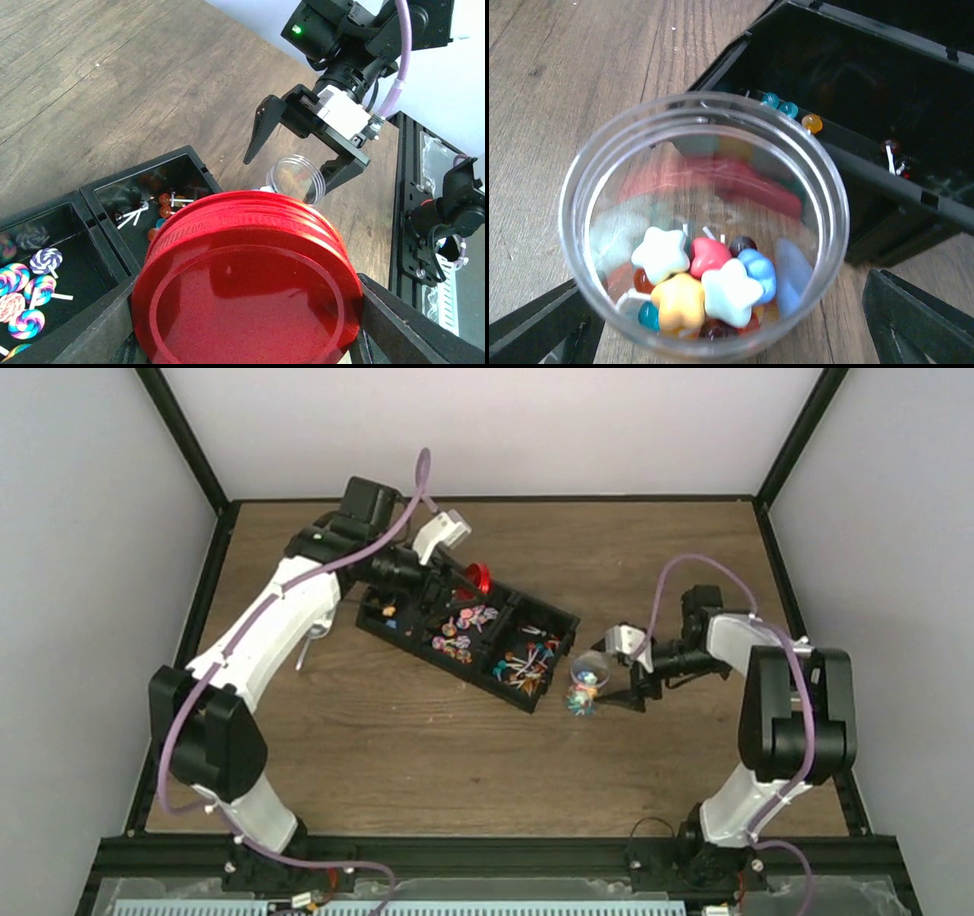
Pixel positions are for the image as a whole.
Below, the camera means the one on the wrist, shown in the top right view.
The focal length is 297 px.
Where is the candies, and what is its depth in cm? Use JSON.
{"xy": [708, 280], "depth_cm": 11.6}
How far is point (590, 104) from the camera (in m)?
0.235
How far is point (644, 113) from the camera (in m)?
0.082
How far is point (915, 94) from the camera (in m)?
0.196
